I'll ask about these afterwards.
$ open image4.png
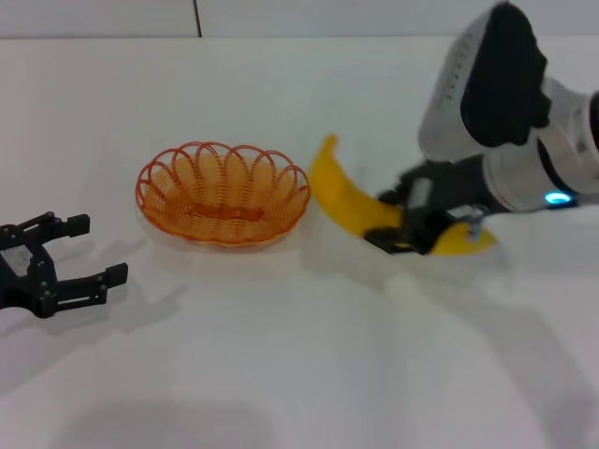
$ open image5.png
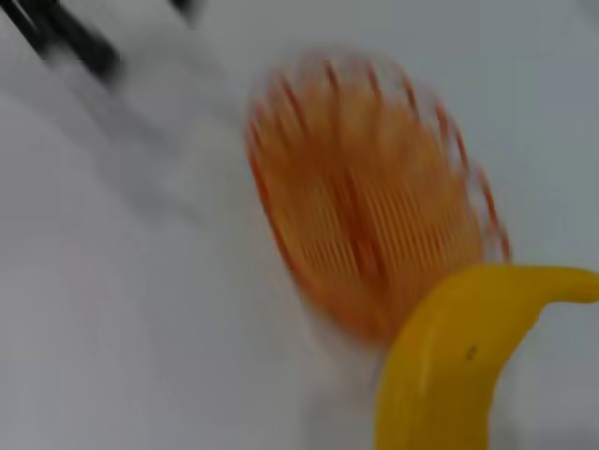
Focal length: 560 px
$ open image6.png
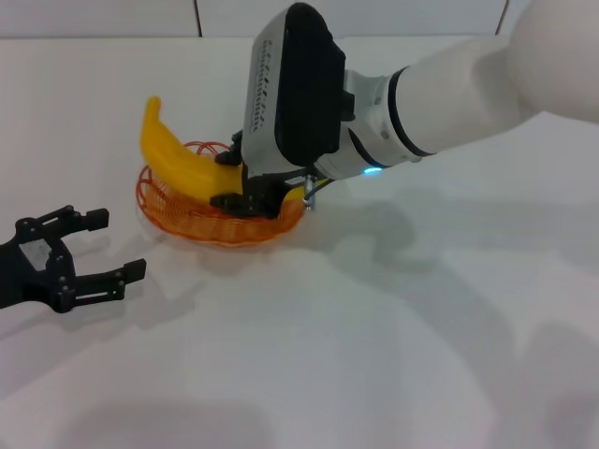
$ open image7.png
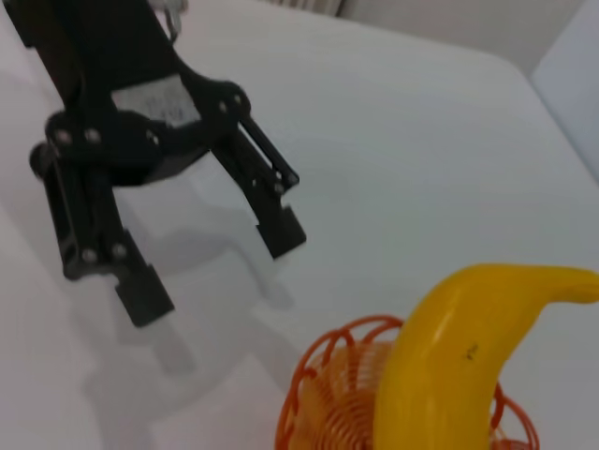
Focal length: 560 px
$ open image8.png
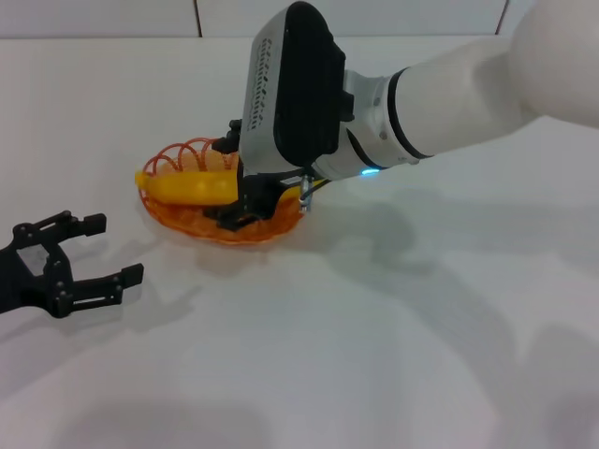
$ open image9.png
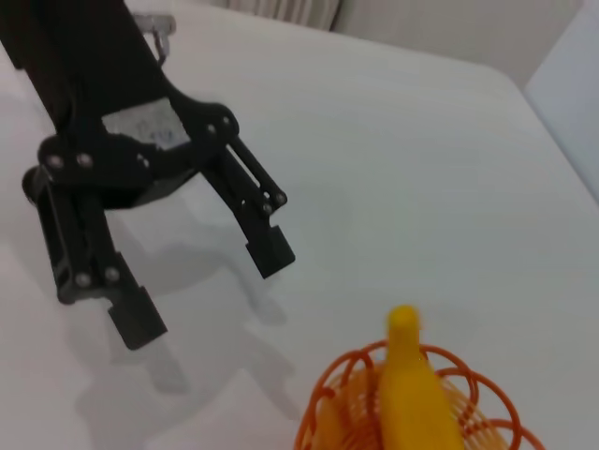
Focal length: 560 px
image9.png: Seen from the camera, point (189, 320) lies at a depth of 12 inches.
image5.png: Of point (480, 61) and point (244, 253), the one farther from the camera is point (480, 61).
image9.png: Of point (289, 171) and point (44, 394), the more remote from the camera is point (289, 171).
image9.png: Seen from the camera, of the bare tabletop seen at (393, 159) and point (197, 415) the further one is the bare tabletop seen at (393, 159).
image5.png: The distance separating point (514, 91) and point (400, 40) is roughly 3 inches.
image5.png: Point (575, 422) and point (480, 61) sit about 10 inches from each other.
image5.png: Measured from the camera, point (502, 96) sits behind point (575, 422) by 4 inches.
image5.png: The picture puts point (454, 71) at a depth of 16 inches.
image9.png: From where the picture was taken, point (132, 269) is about 12 inches away.
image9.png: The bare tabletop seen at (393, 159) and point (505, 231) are 4 inches apart.
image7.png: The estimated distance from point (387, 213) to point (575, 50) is 13 inches.
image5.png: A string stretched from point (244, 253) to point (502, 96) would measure 8 inches.
